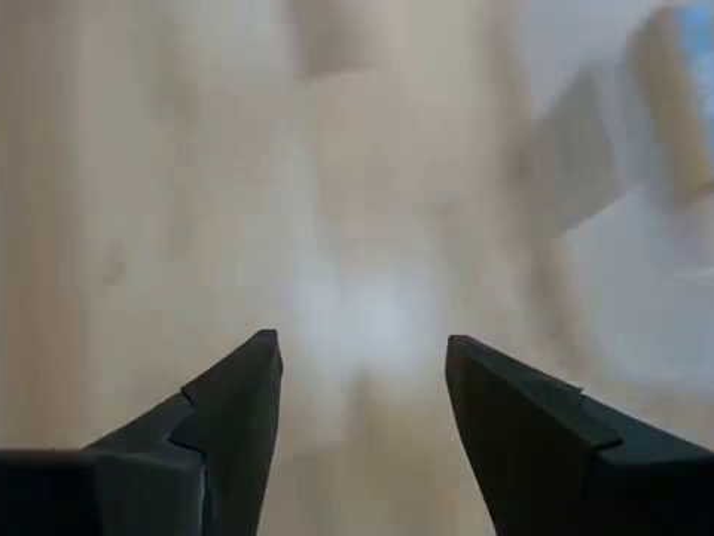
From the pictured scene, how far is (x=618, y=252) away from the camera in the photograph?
200mm

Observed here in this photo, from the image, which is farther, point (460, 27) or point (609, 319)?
point (460, 27)

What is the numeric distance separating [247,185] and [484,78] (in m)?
0.112

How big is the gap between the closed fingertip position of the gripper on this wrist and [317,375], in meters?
0.073

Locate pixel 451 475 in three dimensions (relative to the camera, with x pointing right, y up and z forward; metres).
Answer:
(0.033, -0.073, 0.174)

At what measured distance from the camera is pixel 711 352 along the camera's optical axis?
7.63 inches

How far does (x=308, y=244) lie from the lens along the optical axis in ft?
0.618

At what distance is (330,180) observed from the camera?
0.642ft

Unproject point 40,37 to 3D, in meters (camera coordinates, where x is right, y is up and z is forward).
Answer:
(-0.134, 0.097, 0.198)

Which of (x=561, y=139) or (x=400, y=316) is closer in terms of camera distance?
(x=400, y=316)

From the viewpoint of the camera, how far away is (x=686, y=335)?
19.4 cm

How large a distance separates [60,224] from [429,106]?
15.6 cm

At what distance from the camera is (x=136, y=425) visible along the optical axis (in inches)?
2.50

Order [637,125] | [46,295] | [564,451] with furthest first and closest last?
[637,125] → [46,295] → [564,451]

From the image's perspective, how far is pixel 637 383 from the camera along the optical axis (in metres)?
0.189

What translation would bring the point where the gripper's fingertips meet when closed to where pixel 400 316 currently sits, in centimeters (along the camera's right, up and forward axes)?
(1.2, 0.1, 7.6)

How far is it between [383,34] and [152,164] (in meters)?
0.114

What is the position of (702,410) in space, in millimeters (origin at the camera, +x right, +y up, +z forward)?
(129, -53, 189)

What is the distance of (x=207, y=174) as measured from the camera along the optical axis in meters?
0.191

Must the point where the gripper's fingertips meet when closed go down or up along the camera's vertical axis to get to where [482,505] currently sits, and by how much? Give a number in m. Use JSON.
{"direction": "down", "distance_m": 0.063}

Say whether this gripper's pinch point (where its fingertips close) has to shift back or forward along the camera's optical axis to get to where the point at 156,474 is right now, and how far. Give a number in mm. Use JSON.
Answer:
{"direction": "back", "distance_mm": 65}

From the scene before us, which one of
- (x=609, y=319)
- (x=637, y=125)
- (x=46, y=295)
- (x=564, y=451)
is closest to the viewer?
(x=564, y=451)

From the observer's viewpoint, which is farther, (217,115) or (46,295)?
(217,115)

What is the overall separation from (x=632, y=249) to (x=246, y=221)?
0.505ft

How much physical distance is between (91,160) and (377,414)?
0.486 feet

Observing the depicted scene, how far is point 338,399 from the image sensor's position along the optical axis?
0.576 feet

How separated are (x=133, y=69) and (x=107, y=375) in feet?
0.412
